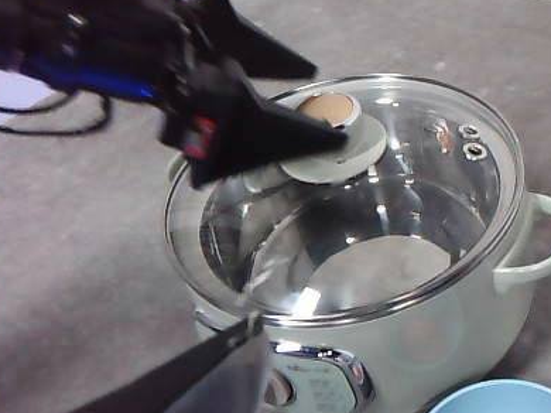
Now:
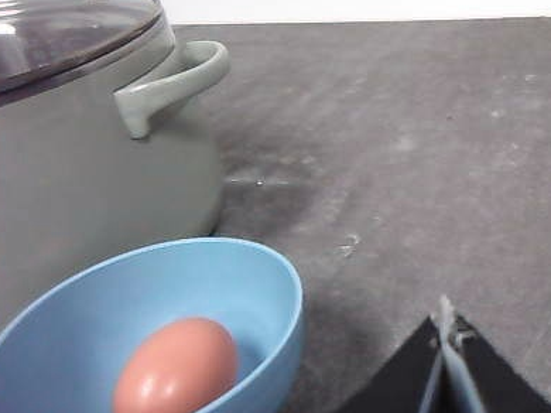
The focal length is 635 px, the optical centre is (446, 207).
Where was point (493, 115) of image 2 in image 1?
out of view
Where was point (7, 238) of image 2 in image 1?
[412, 370]
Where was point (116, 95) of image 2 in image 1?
[495, 271]
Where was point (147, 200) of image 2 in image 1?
[495, 330]
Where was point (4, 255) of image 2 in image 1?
[408, 378]
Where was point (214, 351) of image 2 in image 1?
out of view
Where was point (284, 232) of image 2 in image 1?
out of view
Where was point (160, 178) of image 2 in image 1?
[505, 313]
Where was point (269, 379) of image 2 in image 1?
out of view
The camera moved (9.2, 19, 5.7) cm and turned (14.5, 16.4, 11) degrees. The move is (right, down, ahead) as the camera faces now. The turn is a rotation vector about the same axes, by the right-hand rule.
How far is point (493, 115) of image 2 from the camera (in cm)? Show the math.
In image 1: out of view, so can't triangulate
Estimated depth ≈ 53.3 cm
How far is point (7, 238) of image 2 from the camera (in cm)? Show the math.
In image 1: (412, 370)
Lens distortion: small
Corrected for the turn = (412, 370) rotated by (-14.5, -16.4, -11) degrees = (263, 596)
Shift in y = 596 - 238 = 358 px
Pixels from centre = 596 - 207 = 389 px
Depth = (focal length × move down - pixels from centre × move ahead) / shift = (635 × 19 - 389 × 5.7) / 358 = (12065 - 2217.3) / 358 = 9847.7 / 358 = 27.5 cm
